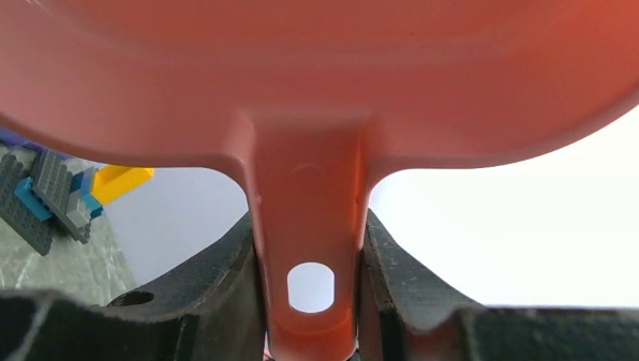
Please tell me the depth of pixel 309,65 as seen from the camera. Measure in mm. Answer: Pixel 309,65 appears at a camera distance of 107 millimetres.
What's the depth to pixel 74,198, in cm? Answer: The camera is separated from pixel 74,198 by 76.8 centimetres.
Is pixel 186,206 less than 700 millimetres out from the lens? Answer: no
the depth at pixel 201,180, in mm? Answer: From the viewpoint of this photo, pixel 201,180 is 1064 millimetres away.
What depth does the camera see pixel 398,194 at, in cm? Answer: Pixel 398,194 sits 106.1 centimetres from the camera.
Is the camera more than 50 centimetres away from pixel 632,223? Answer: yes
